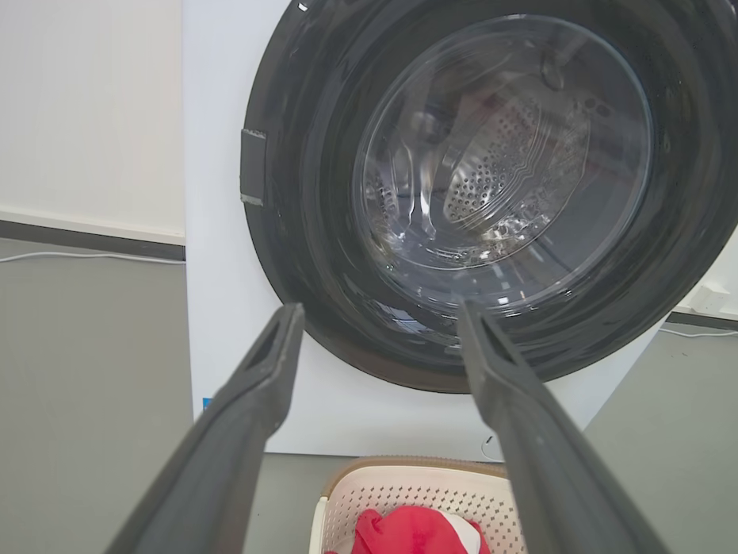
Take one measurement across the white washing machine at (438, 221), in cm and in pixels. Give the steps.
Actual size ≈ 54.2 cm
Edge pixels: (187, 221), (737, 221)
Size in pixels = 737 - 187 = 550 px
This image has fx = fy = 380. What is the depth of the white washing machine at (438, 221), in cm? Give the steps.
Depth = focal length * actual size / size in pixels = 380 * 54.2 / 550 = 37.4 cm
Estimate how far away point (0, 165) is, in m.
0.90
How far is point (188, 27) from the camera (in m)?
0.29
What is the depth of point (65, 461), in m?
0.52
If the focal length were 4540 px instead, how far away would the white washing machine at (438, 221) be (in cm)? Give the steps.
Depth = focal length * actual size / size in pixels = 4540 * 54.2 / 550 = 447.4 cm
